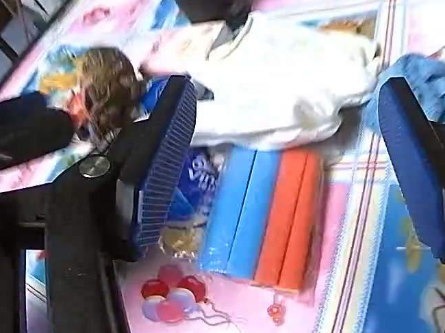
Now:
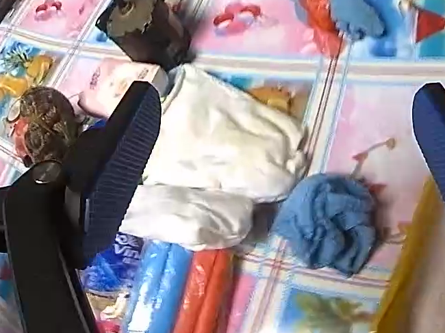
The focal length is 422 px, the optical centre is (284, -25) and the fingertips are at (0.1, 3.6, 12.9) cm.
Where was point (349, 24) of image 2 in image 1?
out of view
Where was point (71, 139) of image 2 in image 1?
[136, 95]
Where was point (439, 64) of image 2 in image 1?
out of view
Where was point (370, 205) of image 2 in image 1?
out of view
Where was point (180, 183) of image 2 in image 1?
[257, 105]
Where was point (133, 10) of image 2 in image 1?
out of view
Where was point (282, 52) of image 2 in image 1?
out of view
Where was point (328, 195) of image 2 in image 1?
[418, 60]
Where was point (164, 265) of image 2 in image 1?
[247, 182]
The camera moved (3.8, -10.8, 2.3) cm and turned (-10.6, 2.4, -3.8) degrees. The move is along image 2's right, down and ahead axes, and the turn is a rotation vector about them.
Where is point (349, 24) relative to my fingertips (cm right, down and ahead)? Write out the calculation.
Same point in image 1: out of view, so can't triangulate
Depth by eye ~ 30.7 cm
Right of the camera = (x - centre x) * depth / focal length = (349 - 284) * 30.7 / 422 = 4.7 cm
Down from the camera = (y - centre y) * depth / focal length = (24 - (-25)) * 30.7 / 422 = 3.6 cm
From the fingertips = (right, down, depth) - fingertips = (4.7, 3.6, 30.7) - (0.1, 3.6, 12.9) = (4.6, 0.0, 17.8) cm
Between the fingers? no
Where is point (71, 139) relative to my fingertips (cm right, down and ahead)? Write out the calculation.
Same point in image 1: (136, 95)
Lens distortion: too large to triangulate
Depth by eye ~ 29.2 cm
Right of the camera ~ -17.3 cm
Down from the camera ~ 13.4 cm
From the fingertips = (right, down, depth) - fingertips = (-17.3, 13.4, 29.2) - (0.1, 3.6, 12.9) = (-17.4, 9.8, 16.3) cm
Between the fingers? no
